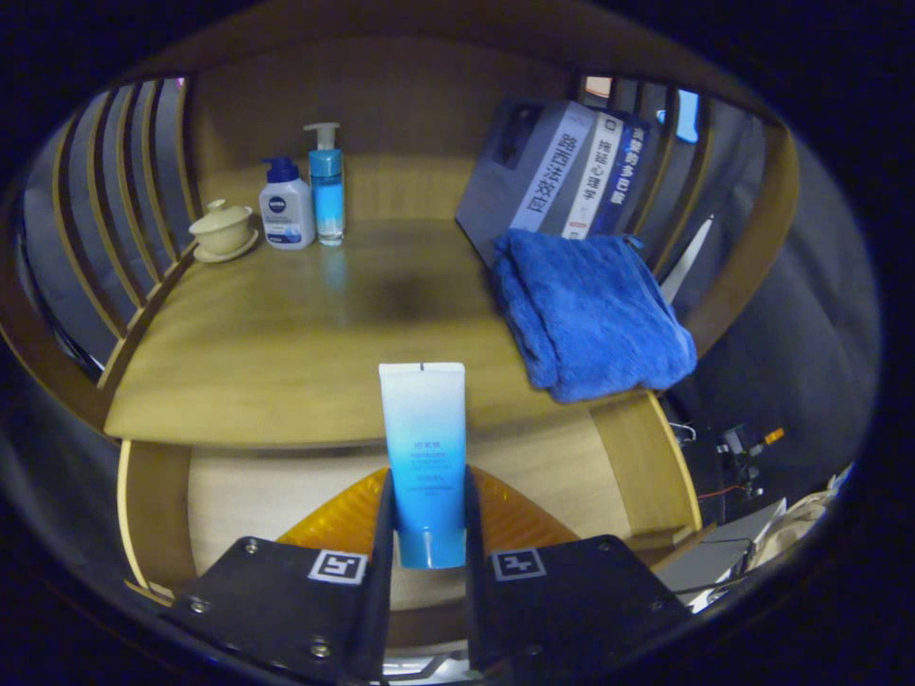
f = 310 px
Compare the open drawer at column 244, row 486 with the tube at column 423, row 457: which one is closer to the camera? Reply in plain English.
That's the tube.

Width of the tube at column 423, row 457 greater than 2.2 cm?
yes

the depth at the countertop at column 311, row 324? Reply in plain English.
It's about 26.0 cm away.

